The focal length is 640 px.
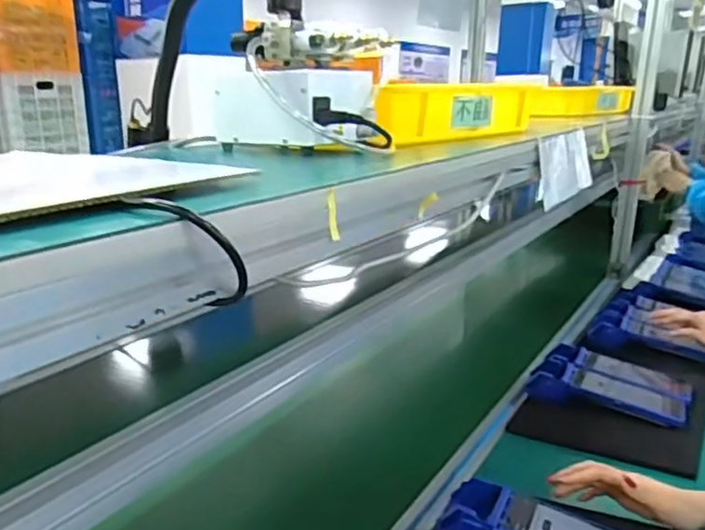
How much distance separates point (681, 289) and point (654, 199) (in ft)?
2.945

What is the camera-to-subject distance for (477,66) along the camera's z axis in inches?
69.15

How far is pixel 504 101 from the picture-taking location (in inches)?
40.45

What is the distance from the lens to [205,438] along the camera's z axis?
58.4 centimetres

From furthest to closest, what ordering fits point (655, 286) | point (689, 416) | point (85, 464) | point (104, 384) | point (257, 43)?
point (655, 286) → point (689, 416) → point (104, 384) → point (257, 43) → point (85, 464)

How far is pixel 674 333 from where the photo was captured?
1.184 metres

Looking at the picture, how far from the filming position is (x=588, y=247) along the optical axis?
236.4 cm

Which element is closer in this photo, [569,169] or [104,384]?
[104,384]

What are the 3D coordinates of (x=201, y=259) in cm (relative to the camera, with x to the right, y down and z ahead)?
(-9.6, -0.3, 40.1)

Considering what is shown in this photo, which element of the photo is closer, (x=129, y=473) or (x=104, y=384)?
(x=129, y=473)

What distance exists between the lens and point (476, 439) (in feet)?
3.215

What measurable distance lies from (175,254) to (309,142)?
0.385m

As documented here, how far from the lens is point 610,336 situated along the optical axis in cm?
126.2

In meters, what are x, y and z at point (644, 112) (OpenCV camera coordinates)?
(0.682, -0.353, 1.618)

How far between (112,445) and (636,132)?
151.3cm

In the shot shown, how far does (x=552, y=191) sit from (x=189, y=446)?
748 mm

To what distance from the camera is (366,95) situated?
790mm

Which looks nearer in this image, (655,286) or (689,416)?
(689,416)

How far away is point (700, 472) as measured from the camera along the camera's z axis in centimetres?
87.5

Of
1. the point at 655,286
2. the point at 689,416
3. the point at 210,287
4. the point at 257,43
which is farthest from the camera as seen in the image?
the point at 655,286

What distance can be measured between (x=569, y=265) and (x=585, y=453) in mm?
1578

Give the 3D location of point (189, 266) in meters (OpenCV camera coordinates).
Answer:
(-0.101, 0.002, 0.392)

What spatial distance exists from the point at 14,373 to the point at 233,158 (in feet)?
1.790
